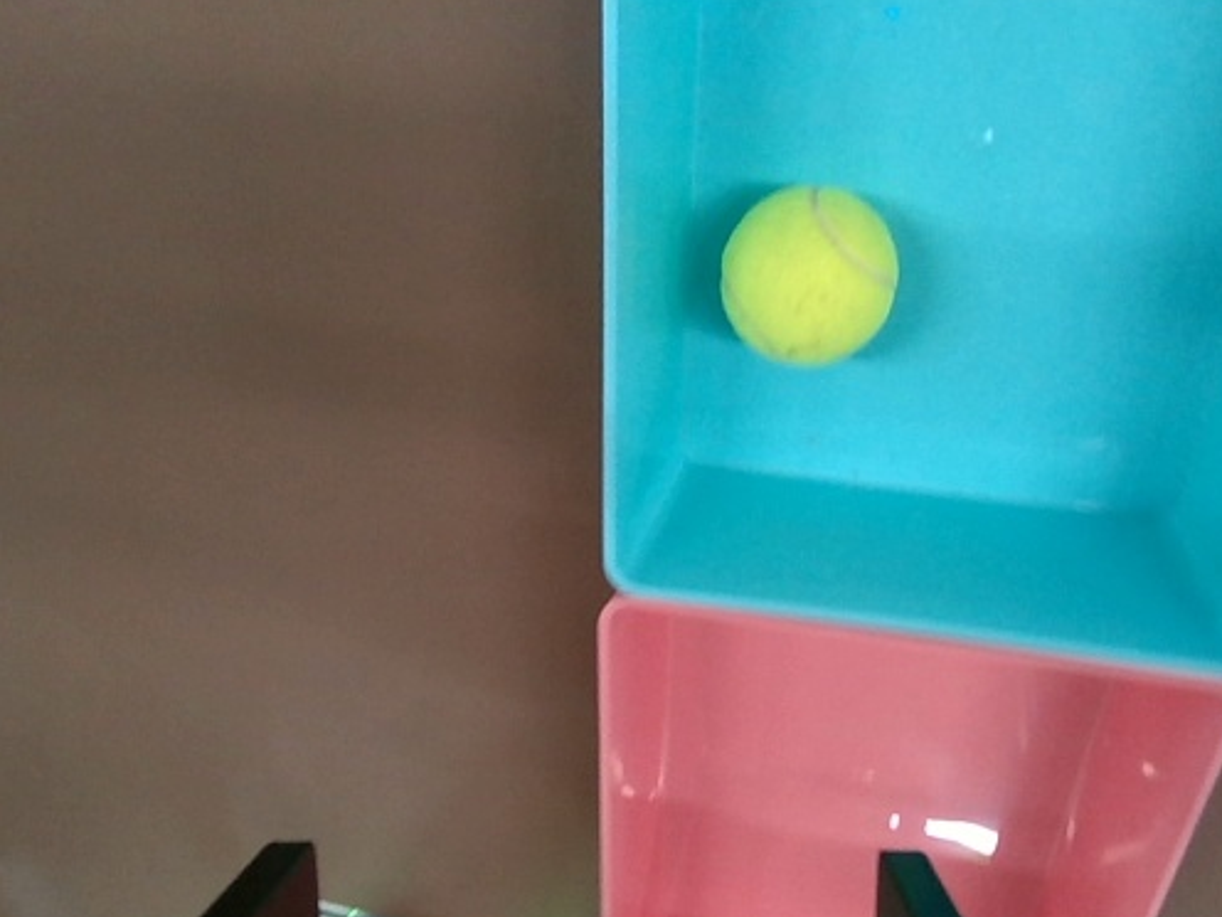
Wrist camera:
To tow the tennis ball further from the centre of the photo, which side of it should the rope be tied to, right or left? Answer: right
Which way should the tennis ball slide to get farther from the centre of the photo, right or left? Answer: right
